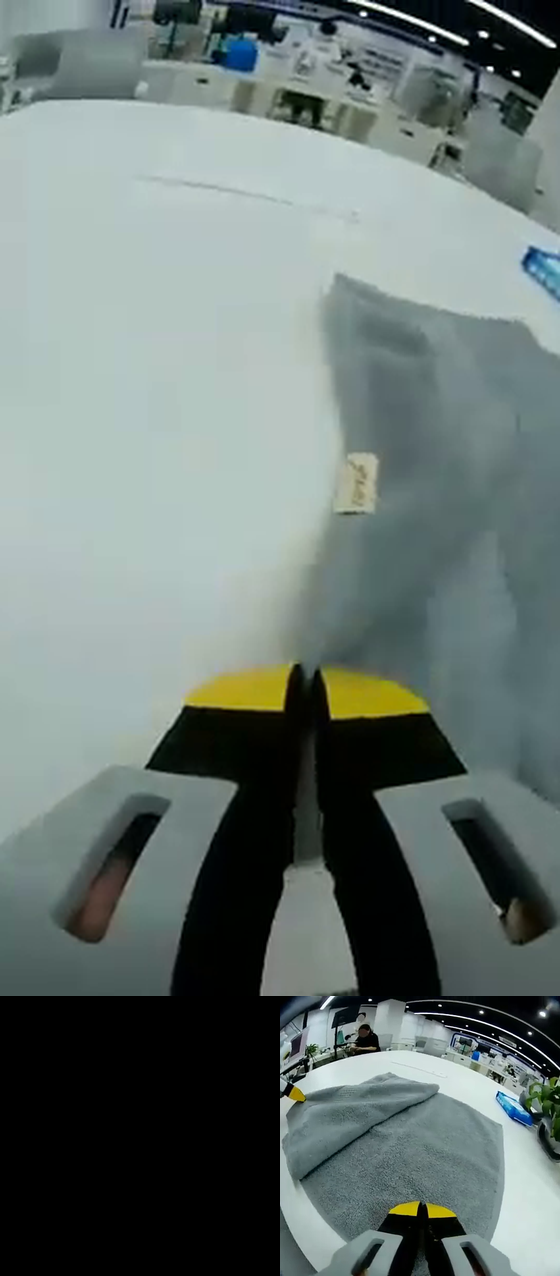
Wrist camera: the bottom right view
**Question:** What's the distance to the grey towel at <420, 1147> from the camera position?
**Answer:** It's 15.8 cm away.

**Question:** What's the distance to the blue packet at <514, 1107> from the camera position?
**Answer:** It's 31.4 cm away.

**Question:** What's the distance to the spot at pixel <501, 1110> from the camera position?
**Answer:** It's 34.5 cm away.

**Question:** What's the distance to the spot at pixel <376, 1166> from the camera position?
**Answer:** It's 12.8 cm away.

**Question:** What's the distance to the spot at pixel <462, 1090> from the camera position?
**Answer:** It's 37.4 cm away.

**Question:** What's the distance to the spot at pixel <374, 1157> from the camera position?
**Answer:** It's 13.6 cm away.

